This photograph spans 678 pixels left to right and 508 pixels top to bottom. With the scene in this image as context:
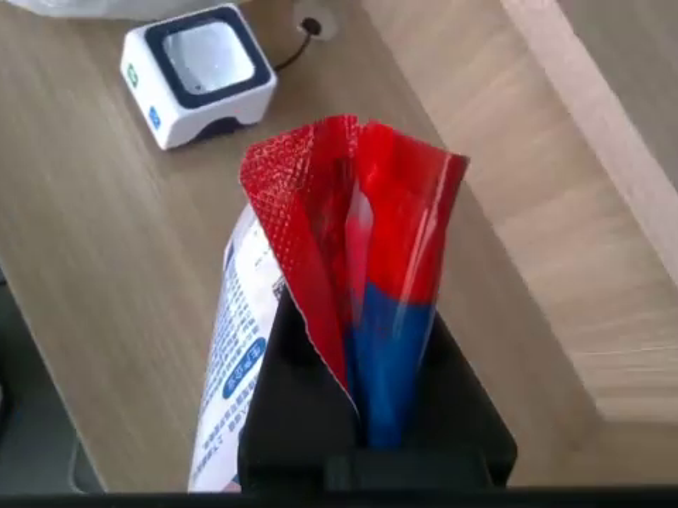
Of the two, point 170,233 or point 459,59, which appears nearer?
point 170,233

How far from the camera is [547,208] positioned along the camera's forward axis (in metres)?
0.470

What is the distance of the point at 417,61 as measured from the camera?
20.56 inches

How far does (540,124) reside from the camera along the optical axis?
1.449ft

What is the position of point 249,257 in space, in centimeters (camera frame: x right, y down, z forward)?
(-2.9, 0.1, 14.4)

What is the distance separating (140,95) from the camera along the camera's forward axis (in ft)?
1.306

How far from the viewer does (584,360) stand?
1.643 ft

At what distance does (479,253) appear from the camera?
0.552m

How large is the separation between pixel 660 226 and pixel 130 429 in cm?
37.3

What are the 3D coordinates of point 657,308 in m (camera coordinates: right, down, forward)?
(0.277, 0.048, 0.422)

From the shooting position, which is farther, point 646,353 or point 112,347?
point 646,353

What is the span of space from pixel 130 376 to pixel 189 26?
30.4 centimetres

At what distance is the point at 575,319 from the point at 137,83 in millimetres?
486

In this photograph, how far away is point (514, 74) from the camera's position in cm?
44.3

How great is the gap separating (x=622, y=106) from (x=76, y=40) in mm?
440

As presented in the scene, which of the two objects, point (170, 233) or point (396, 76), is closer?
point (170, 233)

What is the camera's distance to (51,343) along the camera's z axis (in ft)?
1.090

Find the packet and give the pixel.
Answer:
(346, 268)
